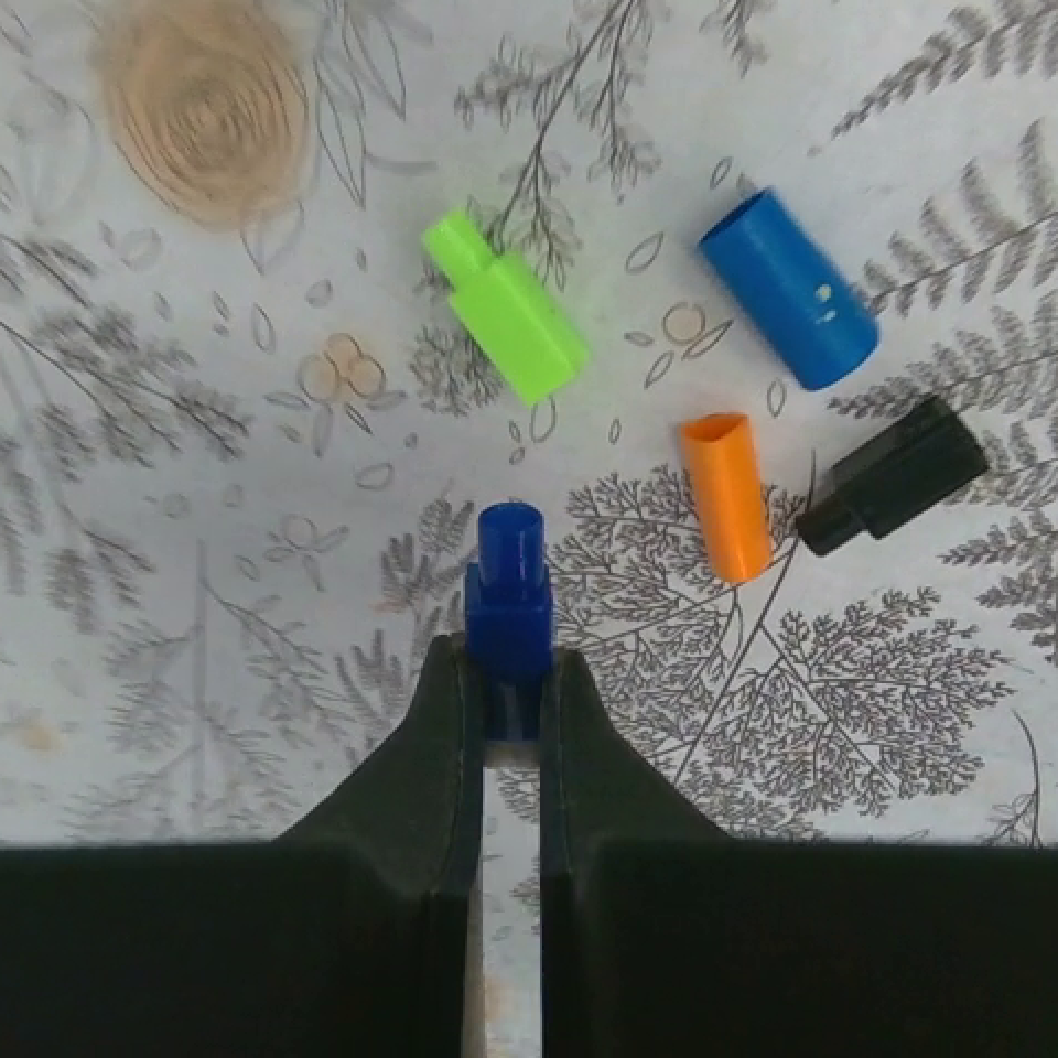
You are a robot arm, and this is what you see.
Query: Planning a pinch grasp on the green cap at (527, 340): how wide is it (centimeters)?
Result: 1.4 centimeters
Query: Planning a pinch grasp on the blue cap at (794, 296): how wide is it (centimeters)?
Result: 1.5 centimeters
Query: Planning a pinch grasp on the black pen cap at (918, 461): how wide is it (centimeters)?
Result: 1.5 centimeters
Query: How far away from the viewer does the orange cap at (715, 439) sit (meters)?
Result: 0.176 meters
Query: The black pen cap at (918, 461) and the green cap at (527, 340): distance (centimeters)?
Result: 7.0 centimeters
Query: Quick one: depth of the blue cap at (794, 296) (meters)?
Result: 0.149 meters
